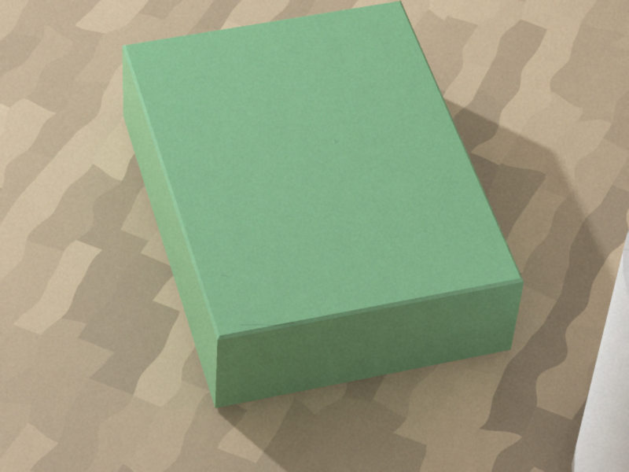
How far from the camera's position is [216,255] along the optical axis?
61.5 cm

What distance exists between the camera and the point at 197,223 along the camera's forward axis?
24.47 inches

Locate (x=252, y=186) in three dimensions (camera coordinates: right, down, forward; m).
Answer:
(-0.017, -0.014, 0.631)

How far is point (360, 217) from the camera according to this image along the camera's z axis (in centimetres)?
62.6

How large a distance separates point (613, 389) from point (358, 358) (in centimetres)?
8.5

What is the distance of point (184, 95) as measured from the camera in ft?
2.140

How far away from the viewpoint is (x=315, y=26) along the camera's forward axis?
673 mm

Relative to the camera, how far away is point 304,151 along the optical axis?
641 millimetres

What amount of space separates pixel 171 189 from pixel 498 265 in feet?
0.300

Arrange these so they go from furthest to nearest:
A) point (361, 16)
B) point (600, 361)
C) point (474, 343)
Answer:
point (361, 16) → point (474, 343) → point (600, 361)

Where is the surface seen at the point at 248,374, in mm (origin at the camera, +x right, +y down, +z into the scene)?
(-18, 37, 612)

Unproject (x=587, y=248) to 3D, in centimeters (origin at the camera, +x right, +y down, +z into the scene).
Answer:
(7.9, 0.4, 66.5)

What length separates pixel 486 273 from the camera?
61.6 cm

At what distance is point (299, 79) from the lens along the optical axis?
2.162 feet

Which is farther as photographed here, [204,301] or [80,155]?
[80,155]

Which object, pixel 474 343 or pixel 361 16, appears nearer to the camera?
pixel 474 343

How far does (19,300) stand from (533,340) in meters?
0.144

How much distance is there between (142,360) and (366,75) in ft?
0.349

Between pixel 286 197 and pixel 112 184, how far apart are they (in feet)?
0.218

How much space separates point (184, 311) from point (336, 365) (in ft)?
0.162

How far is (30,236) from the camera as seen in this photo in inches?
25.84

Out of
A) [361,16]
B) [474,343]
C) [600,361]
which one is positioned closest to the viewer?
[600,361]
